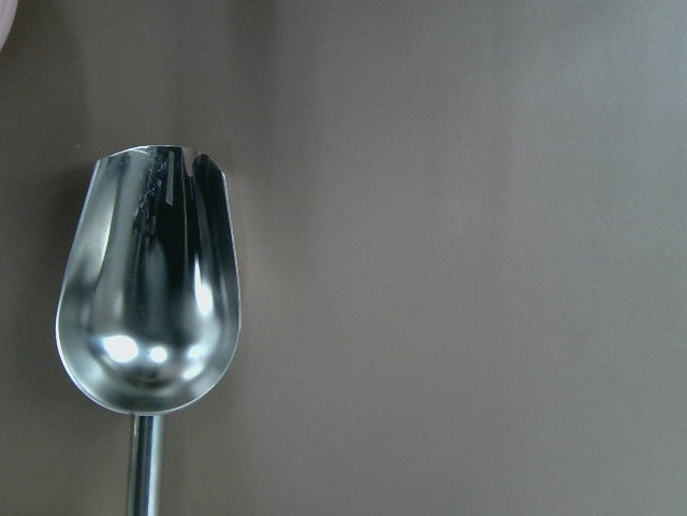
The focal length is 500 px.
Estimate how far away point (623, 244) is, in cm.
32.3
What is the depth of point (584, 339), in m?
0.33
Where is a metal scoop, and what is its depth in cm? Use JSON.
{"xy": [151, 291], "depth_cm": 27.4}
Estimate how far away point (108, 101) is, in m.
0.28
